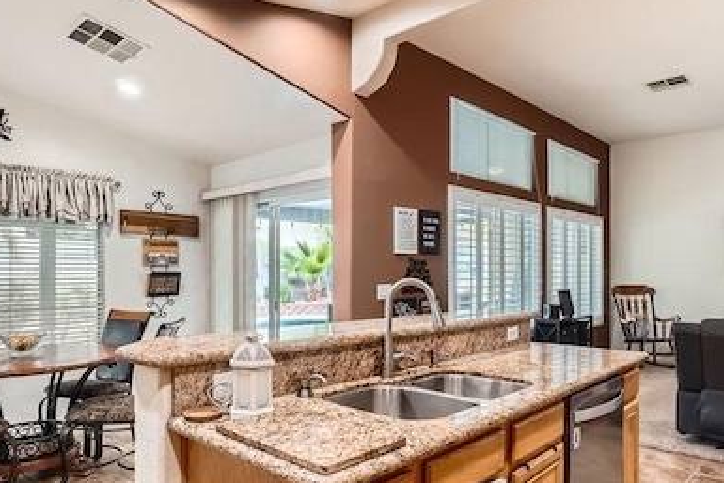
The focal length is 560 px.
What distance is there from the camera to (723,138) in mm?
6827

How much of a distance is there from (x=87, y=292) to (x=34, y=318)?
0.47 metres

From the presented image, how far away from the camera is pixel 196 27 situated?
323 centimetres

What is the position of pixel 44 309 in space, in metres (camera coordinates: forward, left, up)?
(4.91, 2.77, -0.60)

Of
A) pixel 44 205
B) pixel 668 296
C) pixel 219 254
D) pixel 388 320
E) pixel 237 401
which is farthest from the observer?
pixel 668 296

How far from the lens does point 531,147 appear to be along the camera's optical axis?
598 cm

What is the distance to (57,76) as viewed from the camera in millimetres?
4284

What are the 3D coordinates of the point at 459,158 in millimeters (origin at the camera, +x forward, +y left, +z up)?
(4925, -857, 716)

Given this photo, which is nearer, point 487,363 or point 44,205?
point 487,363

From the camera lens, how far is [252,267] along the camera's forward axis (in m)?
5.60

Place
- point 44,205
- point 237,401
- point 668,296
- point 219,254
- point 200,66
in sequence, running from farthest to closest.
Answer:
point 668,296 → point 219,254 → point 44,205 → point 200,66 → point 237,401

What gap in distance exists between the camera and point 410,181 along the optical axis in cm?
433

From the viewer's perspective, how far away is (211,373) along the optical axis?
166cm

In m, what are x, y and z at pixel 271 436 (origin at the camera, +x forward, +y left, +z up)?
(1.36, 0.22, -0.48)

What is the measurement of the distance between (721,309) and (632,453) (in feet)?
17.0

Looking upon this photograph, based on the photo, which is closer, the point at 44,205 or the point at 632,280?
the point at 44,205

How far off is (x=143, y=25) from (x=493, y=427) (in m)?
2.99

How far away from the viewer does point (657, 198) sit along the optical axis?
286 inches

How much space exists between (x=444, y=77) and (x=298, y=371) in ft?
11.6

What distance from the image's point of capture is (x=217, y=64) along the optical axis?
3.66m

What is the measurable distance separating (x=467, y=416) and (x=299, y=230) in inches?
163

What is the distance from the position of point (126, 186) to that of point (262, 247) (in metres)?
1.38

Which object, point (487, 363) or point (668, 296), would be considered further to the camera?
point (668, 296)
